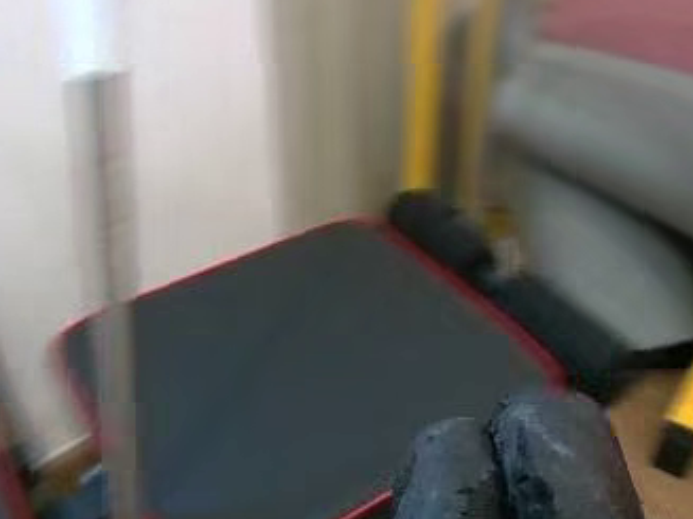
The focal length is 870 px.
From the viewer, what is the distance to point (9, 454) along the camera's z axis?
0.607 metres

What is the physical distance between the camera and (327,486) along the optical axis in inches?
20.99

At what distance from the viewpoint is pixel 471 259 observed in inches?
28.49

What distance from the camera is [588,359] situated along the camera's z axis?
62.2cm

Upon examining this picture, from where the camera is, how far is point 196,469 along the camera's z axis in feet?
1.815

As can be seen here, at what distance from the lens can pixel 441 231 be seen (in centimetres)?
75.2

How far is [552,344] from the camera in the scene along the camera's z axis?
648 mm
